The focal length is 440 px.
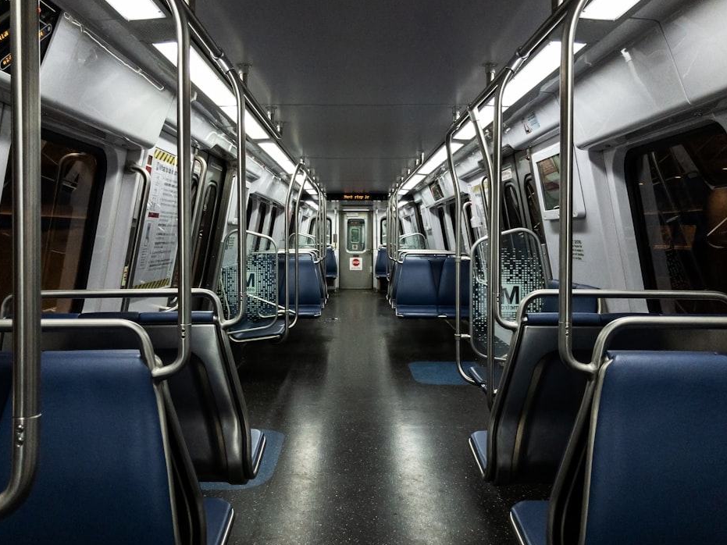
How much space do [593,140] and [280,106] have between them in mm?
2304

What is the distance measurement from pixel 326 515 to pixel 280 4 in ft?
8.10

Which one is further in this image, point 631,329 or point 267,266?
point 267,266

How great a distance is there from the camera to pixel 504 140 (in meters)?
4.58

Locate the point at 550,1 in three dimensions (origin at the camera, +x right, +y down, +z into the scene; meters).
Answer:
(0.84, -1.23, 1.97)

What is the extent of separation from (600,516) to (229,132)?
428 centimetres

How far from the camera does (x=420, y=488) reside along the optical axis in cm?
248

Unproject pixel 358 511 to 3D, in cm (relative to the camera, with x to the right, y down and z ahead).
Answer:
(-3, 122, 227)

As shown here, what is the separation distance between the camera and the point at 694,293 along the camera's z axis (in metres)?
1.82

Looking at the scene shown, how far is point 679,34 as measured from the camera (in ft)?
6.52

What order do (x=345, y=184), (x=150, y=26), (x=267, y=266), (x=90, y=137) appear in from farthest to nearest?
(x=345, y=184) → (x=267, y=266) → (x=90, y=137) → (x=150, y=26)

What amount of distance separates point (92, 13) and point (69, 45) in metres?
0.18

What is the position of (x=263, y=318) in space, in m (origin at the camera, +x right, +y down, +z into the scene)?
(-1.16, 0.53, 5.07)

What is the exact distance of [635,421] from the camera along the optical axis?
1.08 m

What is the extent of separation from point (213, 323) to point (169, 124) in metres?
2.23

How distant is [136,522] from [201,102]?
310 cm

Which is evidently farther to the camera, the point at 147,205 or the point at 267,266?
the point at 267,266

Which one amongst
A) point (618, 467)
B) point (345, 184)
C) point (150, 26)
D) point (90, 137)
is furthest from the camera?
point (345, 184)

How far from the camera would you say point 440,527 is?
2.14 meters

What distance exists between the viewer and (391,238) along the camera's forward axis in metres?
8.02

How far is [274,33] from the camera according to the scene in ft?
7.40

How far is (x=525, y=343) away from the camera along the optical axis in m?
1.79
